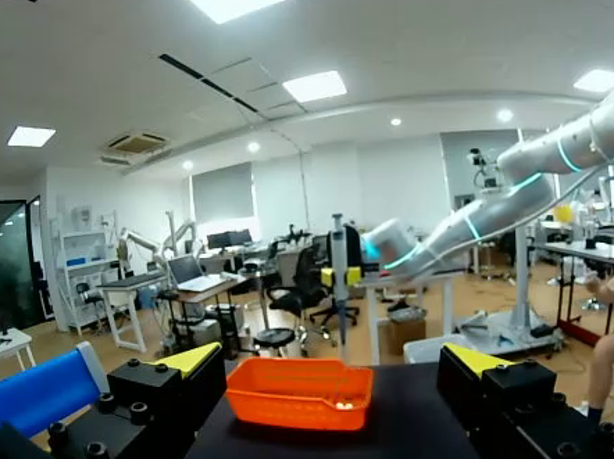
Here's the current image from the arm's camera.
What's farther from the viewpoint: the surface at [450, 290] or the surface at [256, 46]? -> surface at [256, 46]
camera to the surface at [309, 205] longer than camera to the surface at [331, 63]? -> Yep.
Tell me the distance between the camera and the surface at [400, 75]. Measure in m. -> 2.78
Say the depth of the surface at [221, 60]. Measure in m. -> 2.19
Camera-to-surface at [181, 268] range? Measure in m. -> 2.28
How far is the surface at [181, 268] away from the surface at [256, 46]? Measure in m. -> 1.93
